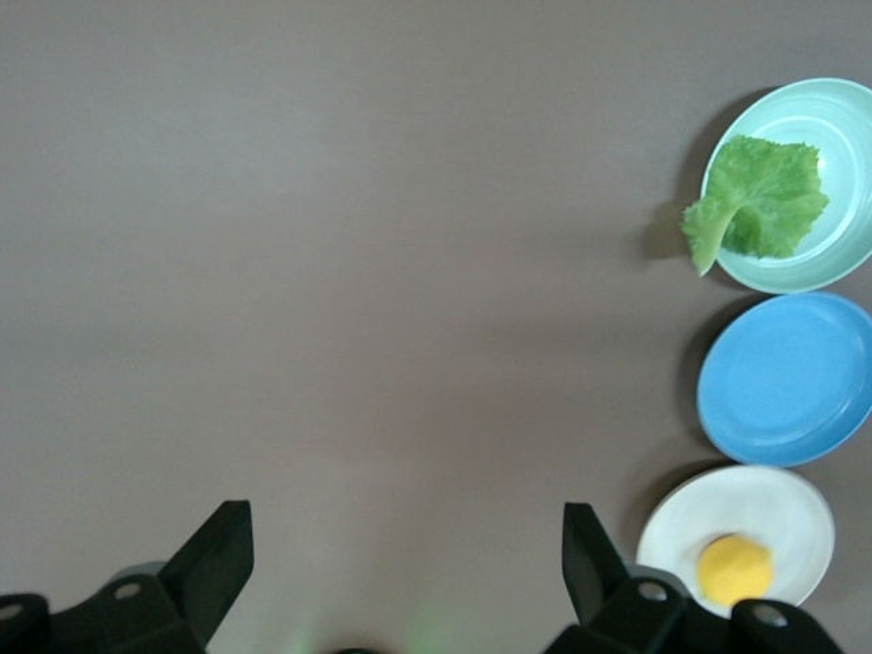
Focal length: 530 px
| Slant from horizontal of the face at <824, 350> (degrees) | 2 |
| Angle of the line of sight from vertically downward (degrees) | 15 |
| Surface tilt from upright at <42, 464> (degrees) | 90 |
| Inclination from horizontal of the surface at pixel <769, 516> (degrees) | 1 |
